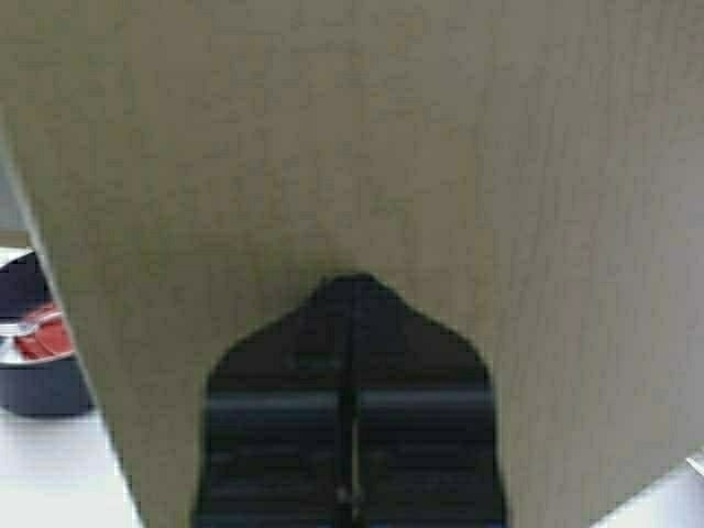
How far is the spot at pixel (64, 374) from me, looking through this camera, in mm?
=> About 768 mm
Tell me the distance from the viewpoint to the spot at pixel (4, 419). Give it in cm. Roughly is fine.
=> About 81 cm
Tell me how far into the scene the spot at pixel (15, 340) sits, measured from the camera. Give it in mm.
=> About 869 mm
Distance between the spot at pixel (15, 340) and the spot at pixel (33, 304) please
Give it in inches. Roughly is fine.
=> About 2 in
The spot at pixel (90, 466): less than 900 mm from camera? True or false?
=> True
